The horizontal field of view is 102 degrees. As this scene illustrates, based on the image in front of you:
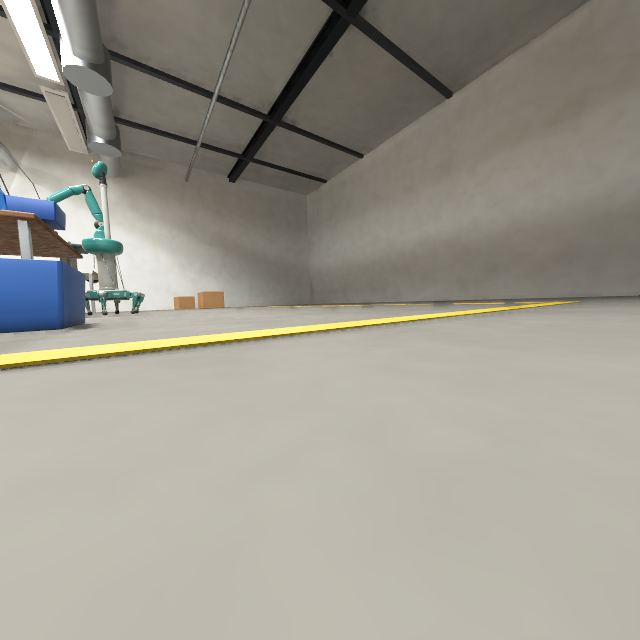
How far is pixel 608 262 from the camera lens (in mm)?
3824

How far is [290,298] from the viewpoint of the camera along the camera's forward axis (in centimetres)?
1011.4

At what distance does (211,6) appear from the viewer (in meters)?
3.715

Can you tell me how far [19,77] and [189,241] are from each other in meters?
4.130

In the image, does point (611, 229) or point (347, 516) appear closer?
point (347, 516)

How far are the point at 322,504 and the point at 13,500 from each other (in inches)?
3.85

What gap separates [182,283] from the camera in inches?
312.98

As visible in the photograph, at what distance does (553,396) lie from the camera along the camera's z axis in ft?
0.486

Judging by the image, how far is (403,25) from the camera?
4.063m

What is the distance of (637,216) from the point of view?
357.4 cm

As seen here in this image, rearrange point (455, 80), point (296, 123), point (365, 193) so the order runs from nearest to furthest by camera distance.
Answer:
point (455, 80) < point (296, 123) < point (365, 193)

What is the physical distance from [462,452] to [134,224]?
9283mm

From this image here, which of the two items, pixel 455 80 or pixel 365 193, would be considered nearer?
pixel 455 80

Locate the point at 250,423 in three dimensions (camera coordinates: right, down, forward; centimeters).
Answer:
(-3.5, 5.2, 12.7)

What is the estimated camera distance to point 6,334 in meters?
0.714

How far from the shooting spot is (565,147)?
4.119 meters

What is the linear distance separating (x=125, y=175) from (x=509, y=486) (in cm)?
972.6

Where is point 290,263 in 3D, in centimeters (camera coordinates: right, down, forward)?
(-116.0, -222.2, 1005.7)

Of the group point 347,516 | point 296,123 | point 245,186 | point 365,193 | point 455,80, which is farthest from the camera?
point 245,186

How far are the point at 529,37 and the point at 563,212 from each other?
3049 mm

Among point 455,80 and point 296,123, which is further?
point 296,123

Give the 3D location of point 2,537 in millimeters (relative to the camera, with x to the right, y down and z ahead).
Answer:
(-84, 57, 68)

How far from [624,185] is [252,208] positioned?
892.8 centimetres
